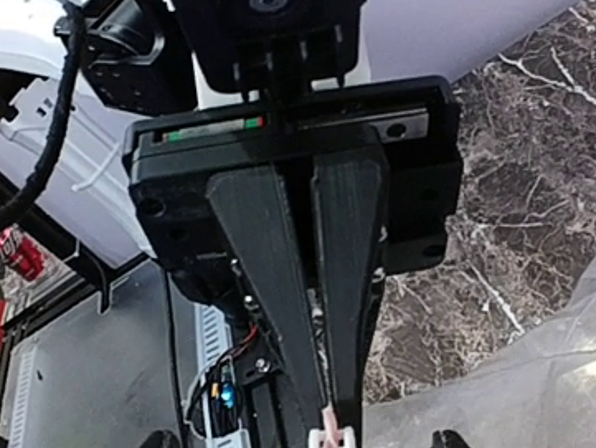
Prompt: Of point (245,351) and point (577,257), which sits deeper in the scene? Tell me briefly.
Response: Of point (245,351) and point (577,257), the more distant from the viewpoint is point (245,351).

